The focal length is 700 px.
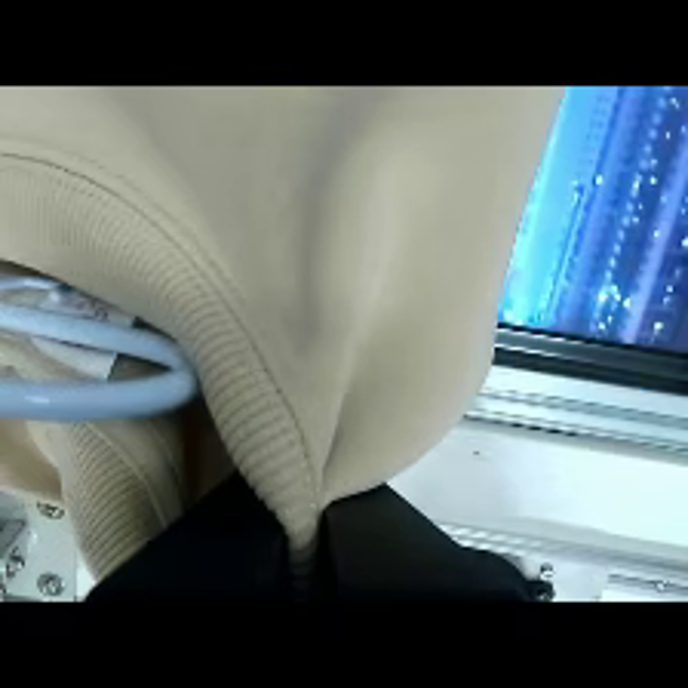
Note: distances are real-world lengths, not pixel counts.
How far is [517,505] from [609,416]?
0.086 meters

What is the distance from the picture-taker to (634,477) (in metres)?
0.474

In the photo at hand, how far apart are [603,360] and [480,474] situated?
11.0 centimetres

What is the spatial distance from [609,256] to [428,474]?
0.598 feet

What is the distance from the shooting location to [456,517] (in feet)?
1.631

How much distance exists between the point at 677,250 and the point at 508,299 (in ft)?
0.321

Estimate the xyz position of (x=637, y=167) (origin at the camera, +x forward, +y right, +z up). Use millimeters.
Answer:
(395, 190, 118)

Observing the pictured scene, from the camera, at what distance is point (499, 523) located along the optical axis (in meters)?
0.496

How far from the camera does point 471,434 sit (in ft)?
1.557

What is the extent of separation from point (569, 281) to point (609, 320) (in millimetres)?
38

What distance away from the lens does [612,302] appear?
0.433 metres

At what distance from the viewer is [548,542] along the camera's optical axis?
1.620ft

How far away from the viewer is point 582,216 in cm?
40.9

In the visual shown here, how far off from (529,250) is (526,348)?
66mm

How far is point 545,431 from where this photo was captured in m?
0.470

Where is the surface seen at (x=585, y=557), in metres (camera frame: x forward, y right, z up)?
(0.491, 0.200, -0.125)

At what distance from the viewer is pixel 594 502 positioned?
0.483 metres

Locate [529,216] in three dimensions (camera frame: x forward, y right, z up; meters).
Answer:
(0.411, 0.135, 0.095)
